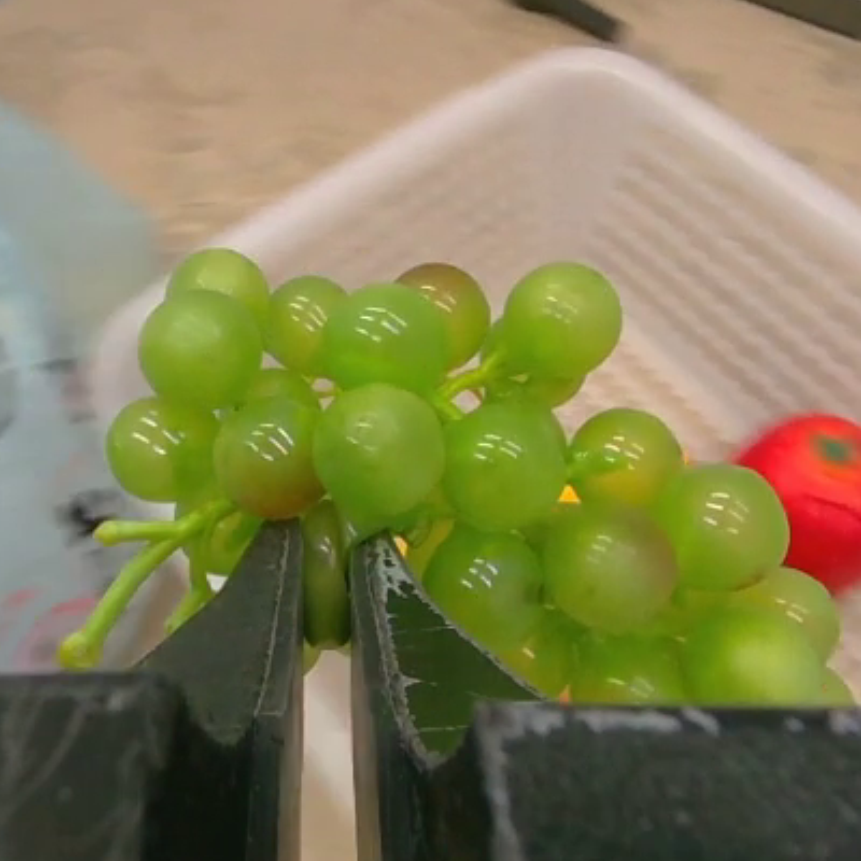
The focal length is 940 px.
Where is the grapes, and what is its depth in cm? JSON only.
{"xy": [427, 472], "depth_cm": 12.4}
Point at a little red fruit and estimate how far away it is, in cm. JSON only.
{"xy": [825, 493], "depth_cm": 32.1}
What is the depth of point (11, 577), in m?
0.244
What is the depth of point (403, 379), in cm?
13.3
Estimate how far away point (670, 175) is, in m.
0.395
